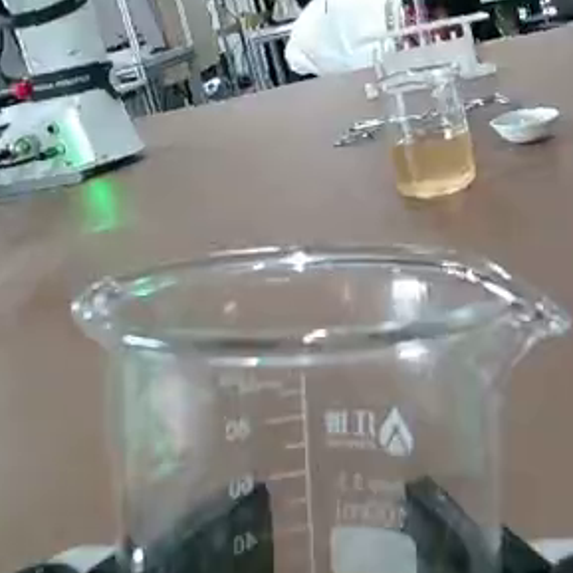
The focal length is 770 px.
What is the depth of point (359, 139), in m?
0.964
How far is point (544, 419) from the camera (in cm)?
31.0
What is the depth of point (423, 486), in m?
0.119
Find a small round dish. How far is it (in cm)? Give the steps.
Position in the image: (528, 125)
Endpoints: (495, 131), (556, 121)
Apparent span = sqrt((556 - 495)^2 + (131 - 121)^2) = 62 px
Actual span: about 5.9 cm
Distance from the camera = focal length * actual span / apparent span = 770 * 5.9 / 62 = 73.3 cm
